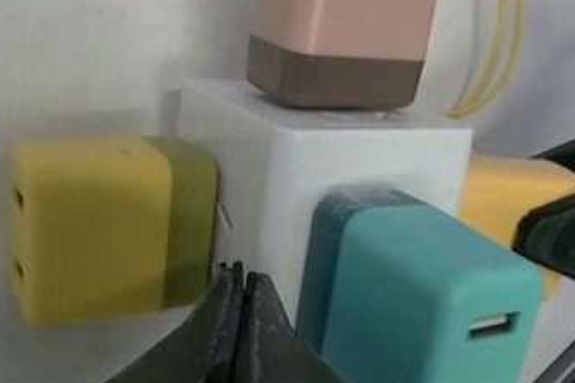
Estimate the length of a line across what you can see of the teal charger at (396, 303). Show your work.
Physical size ≈ 4.8 cm
Edges: (304, 277), (528, 342)
Size in the image = sqrt((528 - 304)^2 + (342 - 277)^2) = 233 px
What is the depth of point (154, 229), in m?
0.153
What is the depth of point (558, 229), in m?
0.190
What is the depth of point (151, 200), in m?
0.151
